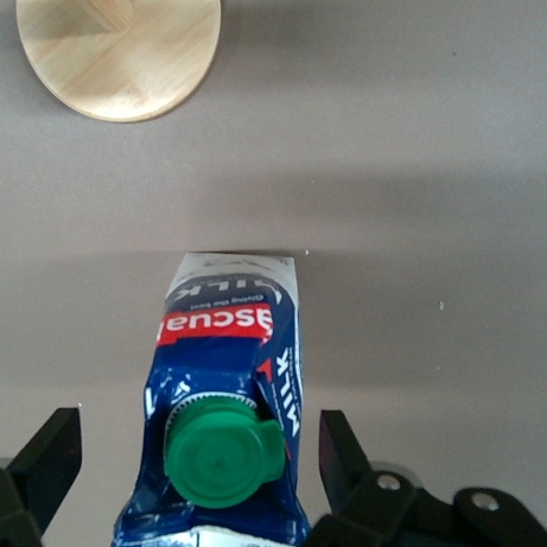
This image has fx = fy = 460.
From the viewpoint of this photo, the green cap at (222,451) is 13 cm away.
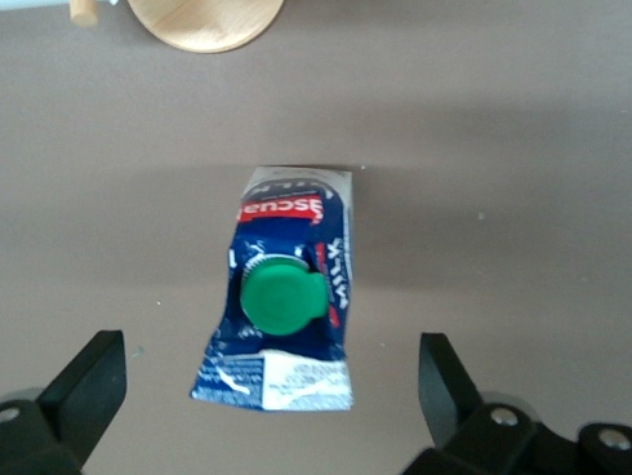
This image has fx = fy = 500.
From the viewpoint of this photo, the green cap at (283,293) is 21 cm away.
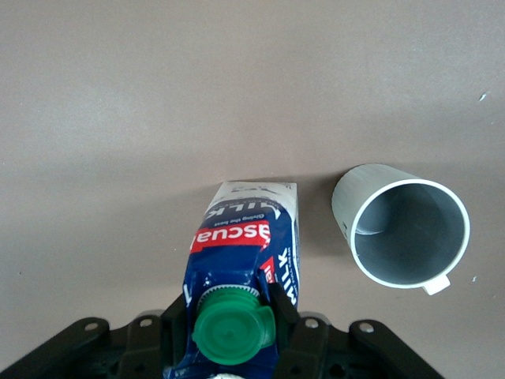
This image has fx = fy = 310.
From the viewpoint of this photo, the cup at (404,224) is 29 cm away.
